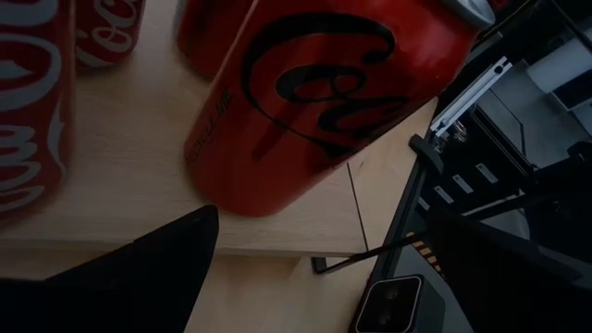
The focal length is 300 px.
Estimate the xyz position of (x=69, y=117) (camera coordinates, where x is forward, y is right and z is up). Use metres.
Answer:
(0.089, -0.069, 0.016)

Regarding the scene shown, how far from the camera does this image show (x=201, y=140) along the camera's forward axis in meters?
0.127

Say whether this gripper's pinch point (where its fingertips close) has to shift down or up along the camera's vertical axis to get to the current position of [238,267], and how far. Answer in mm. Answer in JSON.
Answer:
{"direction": "down", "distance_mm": 42}

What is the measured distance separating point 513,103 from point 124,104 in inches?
182.73

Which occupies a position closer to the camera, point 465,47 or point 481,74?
point 465,47

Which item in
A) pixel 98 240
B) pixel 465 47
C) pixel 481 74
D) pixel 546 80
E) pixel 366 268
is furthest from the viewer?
pixel 546 80

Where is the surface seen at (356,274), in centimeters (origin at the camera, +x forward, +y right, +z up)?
(23.5, 4.6, -8.2)

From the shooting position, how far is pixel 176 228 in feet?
0.272

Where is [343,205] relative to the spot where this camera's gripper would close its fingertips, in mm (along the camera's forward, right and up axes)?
(87, 20, -5)

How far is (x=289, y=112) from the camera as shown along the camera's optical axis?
90 mm

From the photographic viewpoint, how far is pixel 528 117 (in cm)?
382.8

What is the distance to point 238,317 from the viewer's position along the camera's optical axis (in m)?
0.172

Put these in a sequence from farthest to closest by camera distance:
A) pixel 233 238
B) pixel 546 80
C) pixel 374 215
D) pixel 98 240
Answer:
pixel 546 80, pixel 374 215, pixel 233 238, pixel 98 240

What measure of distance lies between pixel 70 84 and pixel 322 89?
0.069 m

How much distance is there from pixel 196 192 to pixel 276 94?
0.079m

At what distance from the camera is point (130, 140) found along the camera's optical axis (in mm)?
142

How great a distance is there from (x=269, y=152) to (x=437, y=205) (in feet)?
1.896

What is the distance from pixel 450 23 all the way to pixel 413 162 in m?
0.313

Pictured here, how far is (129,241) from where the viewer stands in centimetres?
12.1

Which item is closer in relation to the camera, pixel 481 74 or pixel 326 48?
pixel 326 48

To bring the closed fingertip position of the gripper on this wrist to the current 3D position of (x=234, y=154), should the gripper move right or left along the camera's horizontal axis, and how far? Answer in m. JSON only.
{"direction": "left", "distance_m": 0.034}

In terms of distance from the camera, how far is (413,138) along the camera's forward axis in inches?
14.98

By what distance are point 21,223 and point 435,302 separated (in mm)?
213

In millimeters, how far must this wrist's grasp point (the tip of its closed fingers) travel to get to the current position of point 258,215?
51

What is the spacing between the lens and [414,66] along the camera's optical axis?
7.1 centimetres

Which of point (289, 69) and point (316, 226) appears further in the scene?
point (316, 226)

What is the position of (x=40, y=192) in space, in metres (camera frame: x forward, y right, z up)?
(0.097, -0.084, -0.008)
